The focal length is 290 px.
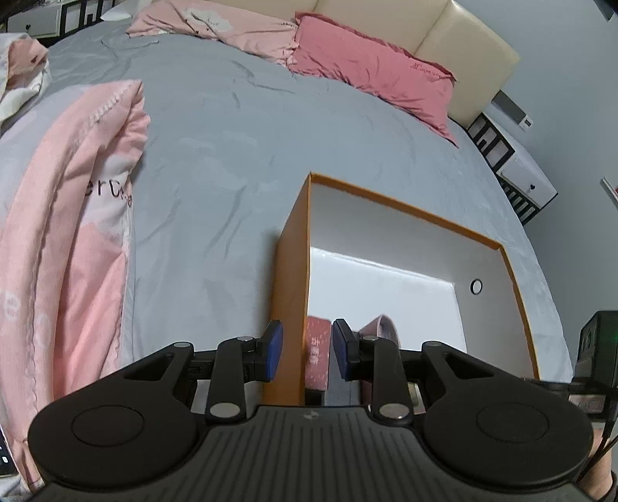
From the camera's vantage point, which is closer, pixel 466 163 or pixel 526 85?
pixel 466 163

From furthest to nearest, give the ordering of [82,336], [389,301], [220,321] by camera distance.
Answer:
[389,301]
[220,321]
[82,336]

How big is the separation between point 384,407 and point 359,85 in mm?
1027

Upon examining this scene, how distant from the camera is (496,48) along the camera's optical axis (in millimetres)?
848

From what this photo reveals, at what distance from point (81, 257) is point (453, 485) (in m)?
0.285

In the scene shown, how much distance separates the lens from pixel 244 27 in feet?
2.464

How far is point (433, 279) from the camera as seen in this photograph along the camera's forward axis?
0.425m

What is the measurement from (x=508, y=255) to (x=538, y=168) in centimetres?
105.5

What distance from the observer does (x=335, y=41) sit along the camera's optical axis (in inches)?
32.98

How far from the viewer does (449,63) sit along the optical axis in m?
0.975

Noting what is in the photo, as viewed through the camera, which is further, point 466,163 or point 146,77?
point 466,163

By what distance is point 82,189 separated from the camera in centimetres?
18.8

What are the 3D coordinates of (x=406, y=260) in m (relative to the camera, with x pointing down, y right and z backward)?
(0.003, 0.134, -0.392)

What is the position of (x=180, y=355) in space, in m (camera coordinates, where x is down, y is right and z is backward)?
(0.032, -0.043, -0.085)

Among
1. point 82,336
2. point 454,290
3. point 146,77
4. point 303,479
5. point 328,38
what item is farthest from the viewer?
point 328,38

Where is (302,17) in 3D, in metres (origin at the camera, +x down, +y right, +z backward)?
(-0.953, -0.035, -0.845)

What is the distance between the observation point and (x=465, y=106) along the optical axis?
1.142m

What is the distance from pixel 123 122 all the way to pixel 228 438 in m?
0.338

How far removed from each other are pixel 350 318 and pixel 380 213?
0.128m

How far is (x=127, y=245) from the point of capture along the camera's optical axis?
26.3 centimetres

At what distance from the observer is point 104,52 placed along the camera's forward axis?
490 millimetres

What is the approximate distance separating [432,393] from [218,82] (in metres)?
0.709
